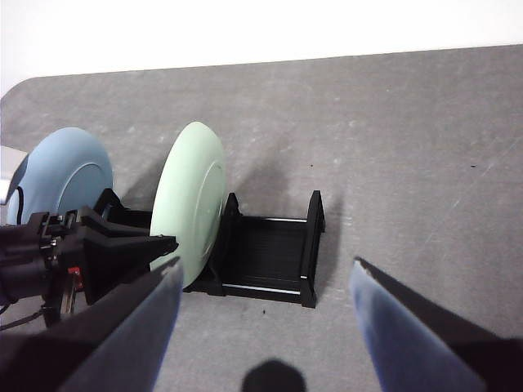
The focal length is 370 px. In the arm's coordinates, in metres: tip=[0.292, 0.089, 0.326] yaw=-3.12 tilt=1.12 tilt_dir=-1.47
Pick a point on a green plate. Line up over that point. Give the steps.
Green plate: at (192, 197)
Where the gripper would land: below the picture
Error right in the picture ~ -0.097 m
Error up in the picture ~ 0.170 m
Picture right, in the arm's axes = (cos(yaw), sin(yaw)) = (cos(-3.12), sin(-3.12)) = (-1.000, -0.022)
Picture up, in the arm's axes = (-sin(yaw), cos(yaw)) = (0.022, -1.000)
Move = error right * picture right + error up * picture up = -0.097 * (-1.000, -0.022) + 0.170 * (0.022, -1.000) = (0.101, -0.168) m
Goal = tip + move = (0.292, 0.089) + (0.101, -0.168) = (0.393, -0.079) m
Length of the move = sqrt(0.101**2 + (-0.168)**2) = 0.196 m
Lined up before the move (within 0.02 m)? 0.196 >= 0.02, so no
